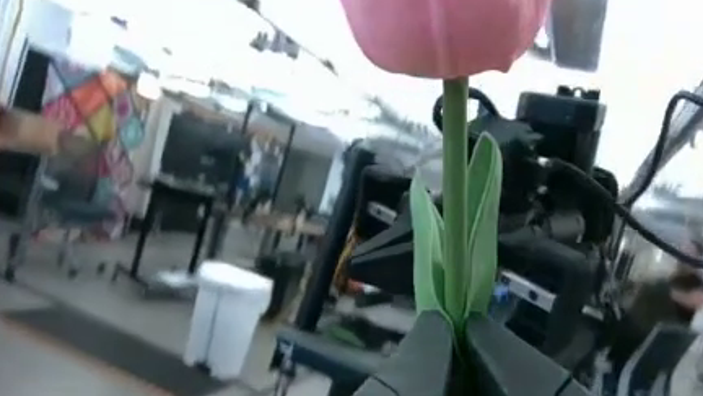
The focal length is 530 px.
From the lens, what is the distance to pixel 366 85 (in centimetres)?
533.6

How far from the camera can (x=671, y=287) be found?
3.185 metres

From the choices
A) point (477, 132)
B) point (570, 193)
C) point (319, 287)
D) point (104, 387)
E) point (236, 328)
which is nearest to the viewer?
point (477, 132)

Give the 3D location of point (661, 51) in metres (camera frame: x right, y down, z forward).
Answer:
(2.058, -0.976, 3.363)

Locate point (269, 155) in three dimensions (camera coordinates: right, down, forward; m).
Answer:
(-0.776, -0.398, 5.278)

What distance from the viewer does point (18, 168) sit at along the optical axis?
4.173 m

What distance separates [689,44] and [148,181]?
14.371ft

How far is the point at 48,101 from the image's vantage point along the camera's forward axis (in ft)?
16.423

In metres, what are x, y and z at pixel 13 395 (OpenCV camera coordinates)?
(-1.508, 0.890, 2.455)

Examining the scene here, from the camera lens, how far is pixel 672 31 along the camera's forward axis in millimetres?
3172

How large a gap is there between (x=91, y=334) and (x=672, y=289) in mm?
3708

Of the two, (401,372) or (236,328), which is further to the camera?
(236,328)

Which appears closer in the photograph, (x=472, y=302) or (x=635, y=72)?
(x=472, y=302)

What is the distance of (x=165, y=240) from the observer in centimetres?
571.2

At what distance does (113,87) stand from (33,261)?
5.780 ft

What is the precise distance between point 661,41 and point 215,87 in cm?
388.9

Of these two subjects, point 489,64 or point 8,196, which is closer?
point 489,64

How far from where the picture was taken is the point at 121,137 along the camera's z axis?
5.341 m

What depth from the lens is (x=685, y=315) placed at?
3.210m

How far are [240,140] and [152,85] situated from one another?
4.103 feet

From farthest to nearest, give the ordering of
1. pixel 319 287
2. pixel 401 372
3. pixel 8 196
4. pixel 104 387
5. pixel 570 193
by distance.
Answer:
pixel 8 196 → pixel 104 387 → pixel 319 287 → pixel 570 193 → pixel 401 372

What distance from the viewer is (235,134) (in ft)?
16.061

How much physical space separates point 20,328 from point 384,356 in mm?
2952
